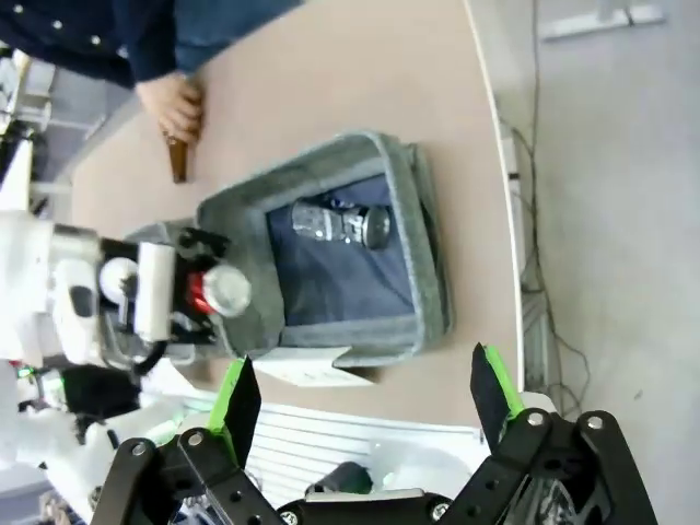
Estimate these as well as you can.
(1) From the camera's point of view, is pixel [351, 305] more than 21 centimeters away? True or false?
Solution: true
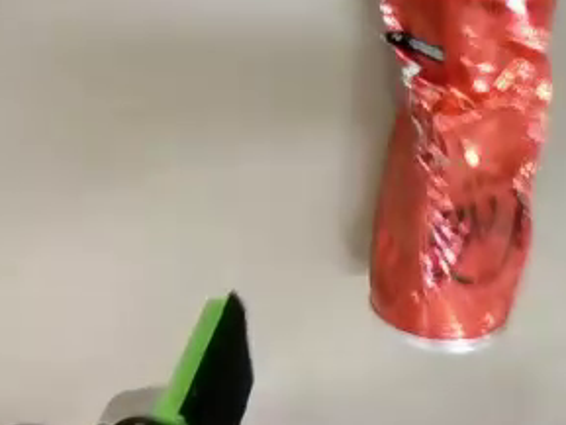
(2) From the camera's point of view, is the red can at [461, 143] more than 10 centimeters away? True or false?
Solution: true
